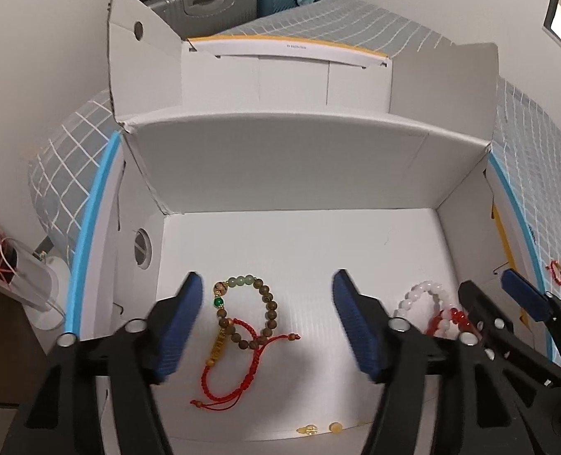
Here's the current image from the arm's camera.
**What's the distance to pixel [371, 79] from the camera position?**
Somewhere near 34.8 centimetres.

**Any idea how far pixel [127, 302] is from pixel [438, 58]?**
The distance is about 42.7 centimetres.

**What's the z-distance of pixel [267, 143] from the camera?**
Pixel [267, 143] sits about 17.6 centimetres away.

**What's the camera depth reading for pixel [335, 313]?**
Maybe 21.7 centimetres.

**Out of pixel [127, 302] and pixel [438, 58], which is closer in?**
Pixel [127, 302] is closer.

